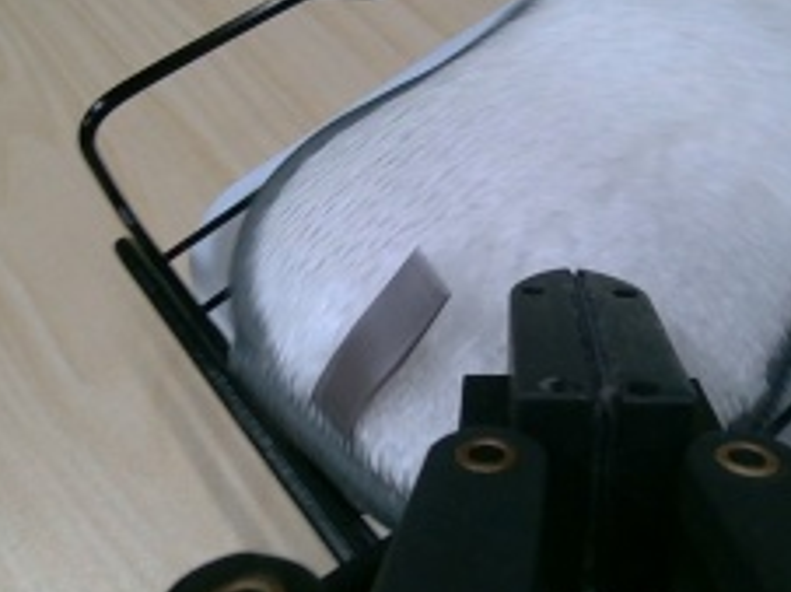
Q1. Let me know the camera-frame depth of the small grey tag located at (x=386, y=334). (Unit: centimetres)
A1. 9.7 cm.

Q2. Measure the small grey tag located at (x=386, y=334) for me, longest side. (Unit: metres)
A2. 0.023 m.

